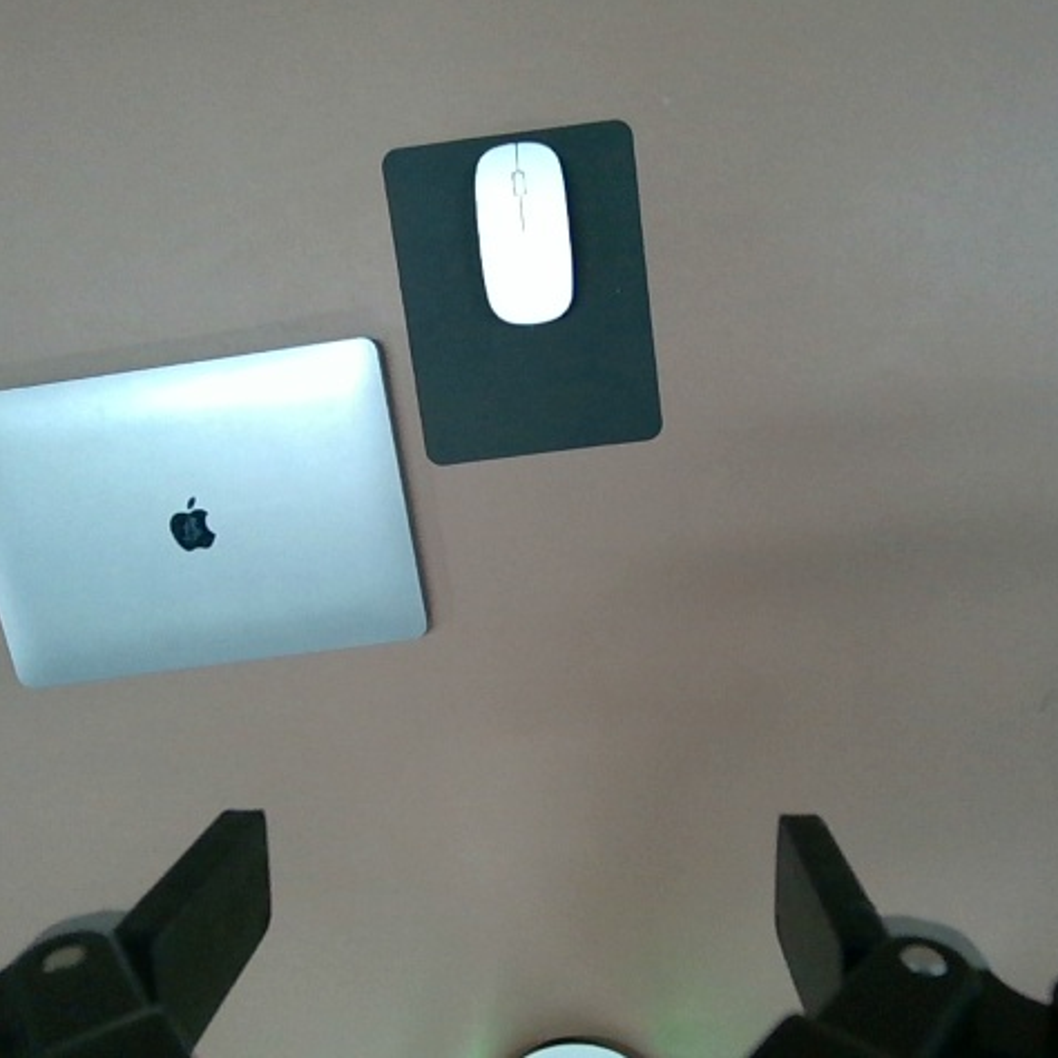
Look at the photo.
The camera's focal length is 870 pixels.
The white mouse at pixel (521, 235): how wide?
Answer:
5.9 cm
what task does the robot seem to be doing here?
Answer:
Possibly tidying or handling desk items
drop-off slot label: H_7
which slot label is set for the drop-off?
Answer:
The drop-off slot label is H_7.
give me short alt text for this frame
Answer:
Open gripper above a plain surface holding a laptop and a mouse on a dark pad.
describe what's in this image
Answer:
A closed silver laptop lies beside a dark mouse pad with a white mouse on it, on a plain brownish surface, with two black gripper fingers at the bottom.
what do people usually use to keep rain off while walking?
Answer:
An umbrella
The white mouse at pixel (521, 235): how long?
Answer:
11.2 cm
